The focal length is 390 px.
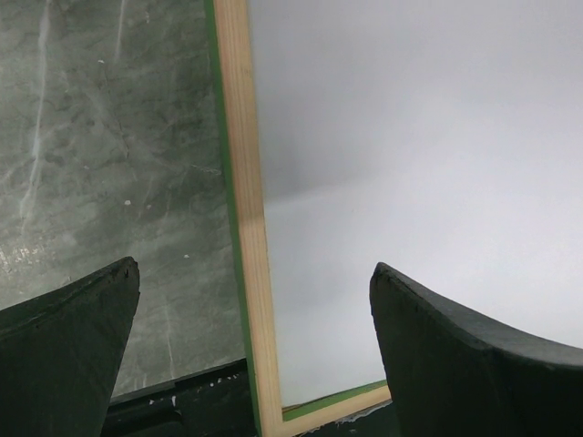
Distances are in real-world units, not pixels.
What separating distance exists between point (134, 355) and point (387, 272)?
16.9 cm

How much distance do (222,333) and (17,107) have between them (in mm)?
165

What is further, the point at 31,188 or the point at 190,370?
the point at 190,370

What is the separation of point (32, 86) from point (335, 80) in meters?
0.15

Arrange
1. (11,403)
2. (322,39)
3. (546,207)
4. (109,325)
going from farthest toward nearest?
1. (546,207)
2. (322,39)
3. (109,325)
4. (11,403)

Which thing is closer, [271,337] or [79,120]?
[79,120]

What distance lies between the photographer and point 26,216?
0.599 ft

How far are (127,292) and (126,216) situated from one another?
0.261 feet

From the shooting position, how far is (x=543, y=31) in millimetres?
275

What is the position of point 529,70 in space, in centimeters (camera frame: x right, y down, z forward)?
(16.5, -10.3, 28.0)

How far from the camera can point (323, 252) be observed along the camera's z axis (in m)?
0.26

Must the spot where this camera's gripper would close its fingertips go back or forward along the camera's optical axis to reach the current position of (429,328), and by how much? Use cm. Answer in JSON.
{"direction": "back", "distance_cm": 5.4}

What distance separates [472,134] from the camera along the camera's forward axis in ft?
0.91

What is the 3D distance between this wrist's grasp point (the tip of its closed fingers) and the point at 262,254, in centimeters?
6.8

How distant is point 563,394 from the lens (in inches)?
2.09

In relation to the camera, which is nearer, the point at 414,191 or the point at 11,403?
the point at 11,403

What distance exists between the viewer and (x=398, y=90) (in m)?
0.24

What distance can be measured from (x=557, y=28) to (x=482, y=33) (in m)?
0.07

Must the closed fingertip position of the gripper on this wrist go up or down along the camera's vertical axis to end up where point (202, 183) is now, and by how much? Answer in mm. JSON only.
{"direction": "up", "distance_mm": 38}

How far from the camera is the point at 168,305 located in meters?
0.23

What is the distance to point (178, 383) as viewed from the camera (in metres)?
0.24

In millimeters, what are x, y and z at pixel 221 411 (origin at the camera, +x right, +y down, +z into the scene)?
(-47, 131, 261)

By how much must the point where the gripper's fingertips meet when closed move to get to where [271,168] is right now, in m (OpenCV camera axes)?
(0.002, -0.046, 0.074)

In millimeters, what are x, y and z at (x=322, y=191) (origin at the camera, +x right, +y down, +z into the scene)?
(18, -16, 242)

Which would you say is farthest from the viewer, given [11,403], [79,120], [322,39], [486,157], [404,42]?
[486,157]

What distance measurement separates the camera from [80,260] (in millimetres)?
199

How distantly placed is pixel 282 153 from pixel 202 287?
0.09 meters
